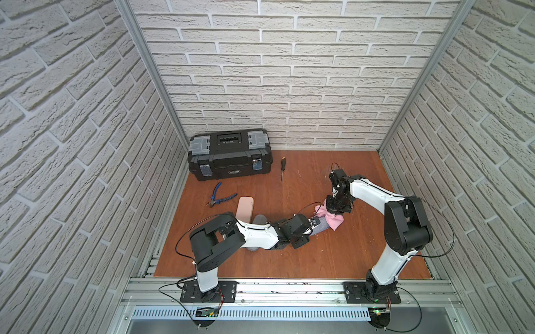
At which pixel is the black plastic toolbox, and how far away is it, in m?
(246, 152), 0.971 m
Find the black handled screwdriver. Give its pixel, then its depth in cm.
(283, 160), 114.9 cm
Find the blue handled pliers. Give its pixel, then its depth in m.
(213, 201), 0.983 m
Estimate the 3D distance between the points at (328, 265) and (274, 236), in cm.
35.4
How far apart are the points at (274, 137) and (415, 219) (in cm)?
83.4
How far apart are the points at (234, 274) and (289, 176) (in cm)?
54.5
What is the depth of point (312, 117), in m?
1.104
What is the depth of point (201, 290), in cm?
61.5
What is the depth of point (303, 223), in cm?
68.3
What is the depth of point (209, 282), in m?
0.609
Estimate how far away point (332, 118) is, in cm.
110.2
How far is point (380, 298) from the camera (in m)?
0.693
